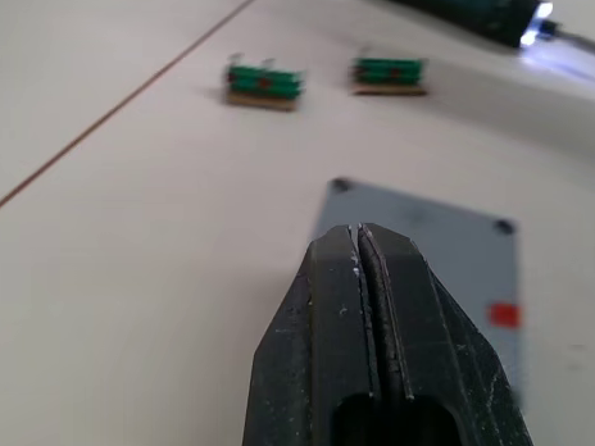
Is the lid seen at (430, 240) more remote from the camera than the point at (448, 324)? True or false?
true
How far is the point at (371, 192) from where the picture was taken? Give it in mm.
approx. 190 millimetres
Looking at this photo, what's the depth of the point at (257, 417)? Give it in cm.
approx. 5.9 centimetres
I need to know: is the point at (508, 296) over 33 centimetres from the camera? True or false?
false
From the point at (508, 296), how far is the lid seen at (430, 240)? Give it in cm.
approx. 3.1 centimetres
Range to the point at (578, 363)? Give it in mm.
approx. 209 millimetres
